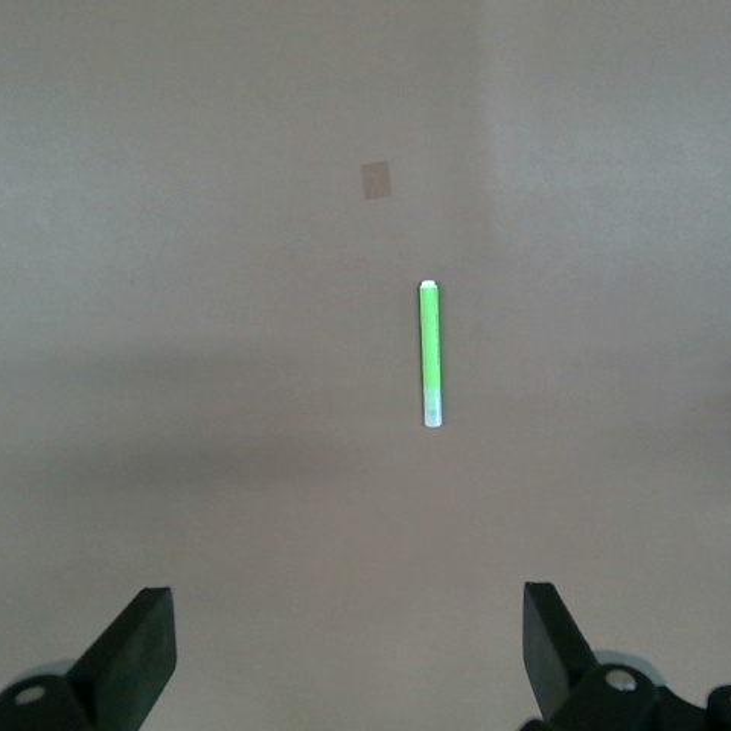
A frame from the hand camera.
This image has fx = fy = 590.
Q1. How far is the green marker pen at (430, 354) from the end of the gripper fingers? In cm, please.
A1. The gap is 38.0 cm.

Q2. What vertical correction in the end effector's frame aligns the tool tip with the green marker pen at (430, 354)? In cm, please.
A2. It's 4.6 cm up.

